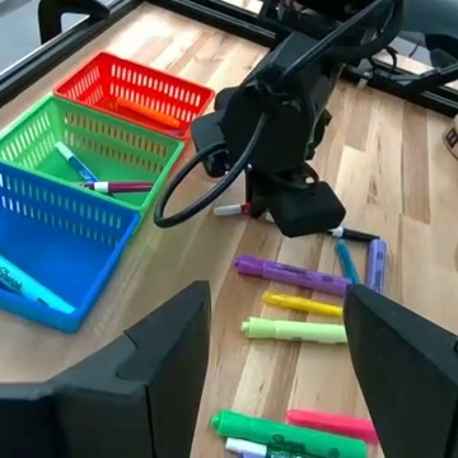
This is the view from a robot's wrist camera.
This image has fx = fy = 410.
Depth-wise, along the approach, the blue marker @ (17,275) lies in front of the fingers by 20.6 centimetres.
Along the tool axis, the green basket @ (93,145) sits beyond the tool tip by 36.6 centimetres.
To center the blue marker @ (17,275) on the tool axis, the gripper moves 20.0 centimetres left and 9.2 centimetres down.
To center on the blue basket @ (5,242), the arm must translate left.
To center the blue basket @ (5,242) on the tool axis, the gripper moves 23.2 centimetres left and 8.0 centimetres down.
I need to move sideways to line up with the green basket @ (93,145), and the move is 18.4 centimetres left.
